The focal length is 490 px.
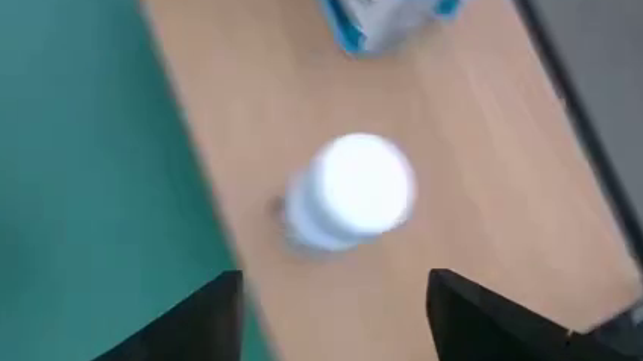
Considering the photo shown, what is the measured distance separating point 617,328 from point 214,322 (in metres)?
0.25

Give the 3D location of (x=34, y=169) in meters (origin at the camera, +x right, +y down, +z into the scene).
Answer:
(-0.195, -0.008, 0.318)

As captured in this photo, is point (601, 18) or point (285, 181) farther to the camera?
point (601, 18)

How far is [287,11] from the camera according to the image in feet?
0.78

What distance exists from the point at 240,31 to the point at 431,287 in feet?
0.54

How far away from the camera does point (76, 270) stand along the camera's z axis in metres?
0.31

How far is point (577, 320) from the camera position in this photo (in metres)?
0.24

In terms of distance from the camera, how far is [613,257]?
258mm

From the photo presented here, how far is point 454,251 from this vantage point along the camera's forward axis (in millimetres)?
234

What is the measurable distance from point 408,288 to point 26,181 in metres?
0.26

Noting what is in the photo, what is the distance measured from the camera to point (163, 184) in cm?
34.3

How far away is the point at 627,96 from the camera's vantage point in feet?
5.66

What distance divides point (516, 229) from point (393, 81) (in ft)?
0.31

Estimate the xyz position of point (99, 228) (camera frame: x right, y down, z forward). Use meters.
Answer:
(-0.152, 0.033, 0.322)

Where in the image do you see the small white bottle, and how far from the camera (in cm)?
[349,190], 15.3 cm

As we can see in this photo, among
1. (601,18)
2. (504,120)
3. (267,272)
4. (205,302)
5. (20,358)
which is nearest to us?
(205,302)

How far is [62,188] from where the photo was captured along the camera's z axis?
1.054ft

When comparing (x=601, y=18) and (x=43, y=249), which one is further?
(x=601, y=18)
